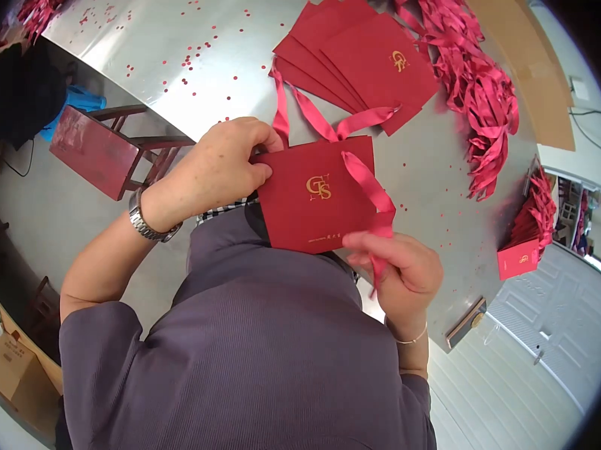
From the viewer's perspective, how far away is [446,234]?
14.23 inches

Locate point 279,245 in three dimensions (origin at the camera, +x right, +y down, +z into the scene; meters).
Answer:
(-0.027, 0.025, 0.289)

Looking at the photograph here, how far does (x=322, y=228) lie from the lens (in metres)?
0.288

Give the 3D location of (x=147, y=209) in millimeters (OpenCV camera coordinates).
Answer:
(-126, -15, 159)

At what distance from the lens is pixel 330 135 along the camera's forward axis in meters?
0.251

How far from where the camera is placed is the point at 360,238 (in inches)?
6.58

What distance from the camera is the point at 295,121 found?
10.05 inches

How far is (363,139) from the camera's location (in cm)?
24.0

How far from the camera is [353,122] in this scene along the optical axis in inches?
9.55

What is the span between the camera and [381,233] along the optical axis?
0.578ft

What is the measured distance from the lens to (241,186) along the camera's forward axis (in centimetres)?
18.8

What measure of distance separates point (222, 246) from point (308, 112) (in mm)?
214

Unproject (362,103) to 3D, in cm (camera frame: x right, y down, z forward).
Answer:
(7.8, -14.9, 24.6)

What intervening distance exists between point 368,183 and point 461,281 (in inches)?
15.12
